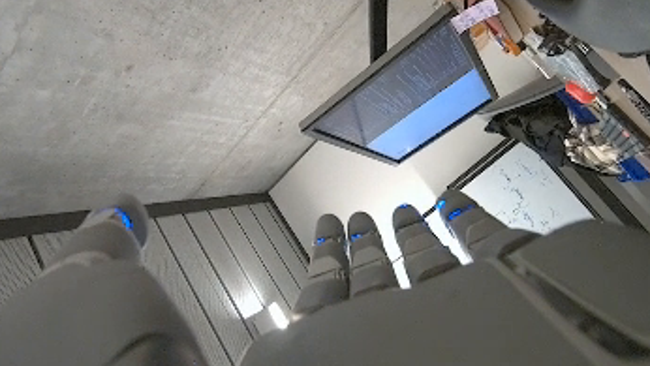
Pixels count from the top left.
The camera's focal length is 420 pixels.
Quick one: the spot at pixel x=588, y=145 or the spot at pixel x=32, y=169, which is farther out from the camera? spot at pixel x=588, y=145
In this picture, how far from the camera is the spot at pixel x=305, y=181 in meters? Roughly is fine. 2.8
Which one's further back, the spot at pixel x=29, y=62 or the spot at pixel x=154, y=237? spot at pixel x=154, y=237
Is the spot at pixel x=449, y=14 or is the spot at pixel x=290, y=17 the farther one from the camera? spot at pixel x=290, y=17
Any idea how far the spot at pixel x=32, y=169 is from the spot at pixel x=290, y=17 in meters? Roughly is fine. 1.1
